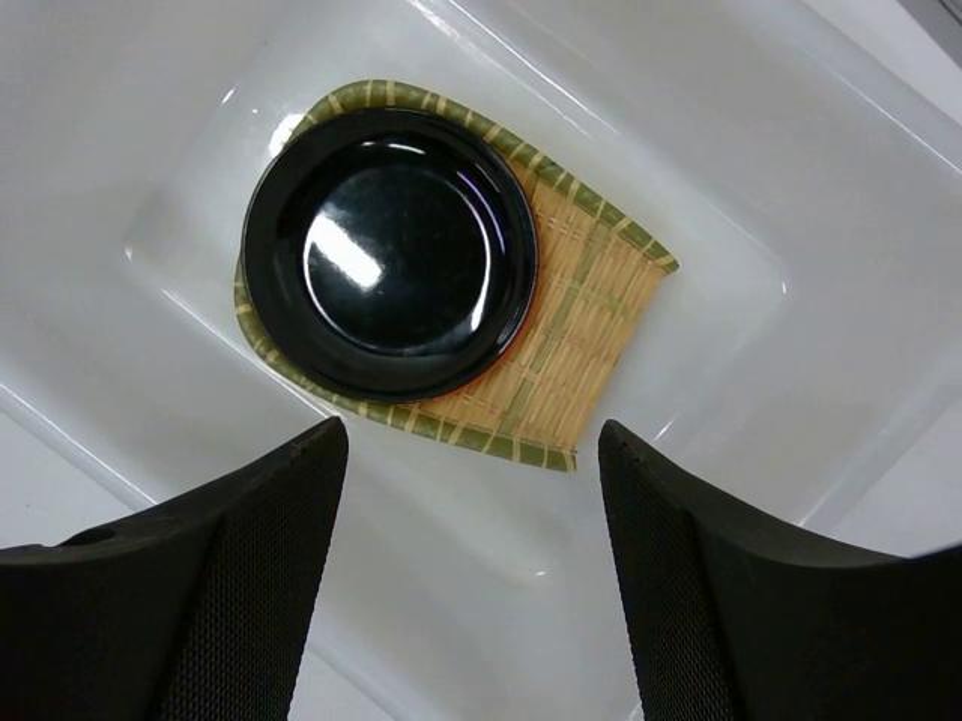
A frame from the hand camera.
My fingers vs the black plate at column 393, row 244: how far apart, left to right?
A) left by 48 millimetres
B) right by 48 millimetres
A
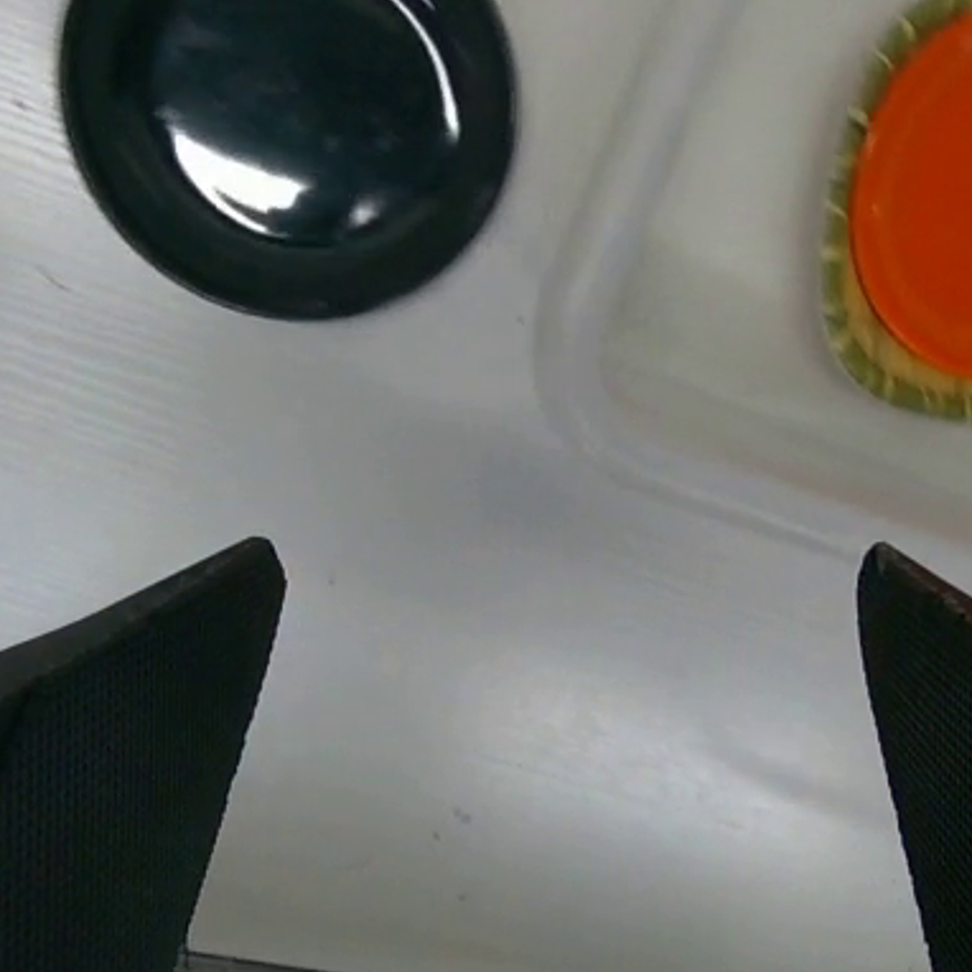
My fingers vs the black plate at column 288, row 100: how far apart, left to right?
A) right by 105 millimetres
B) left by 105 millimetres
B
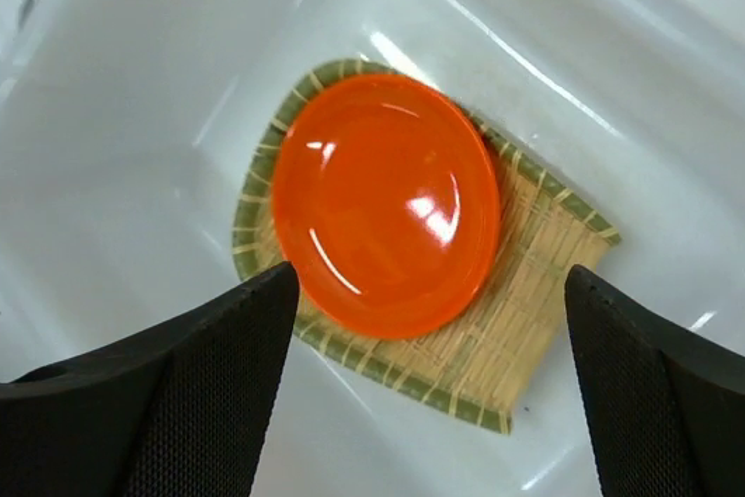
My fingers vs the orange plate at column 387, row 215: how far apart, left to right?
A) left by 32 millimetres
B) right by 32 millimetres
A
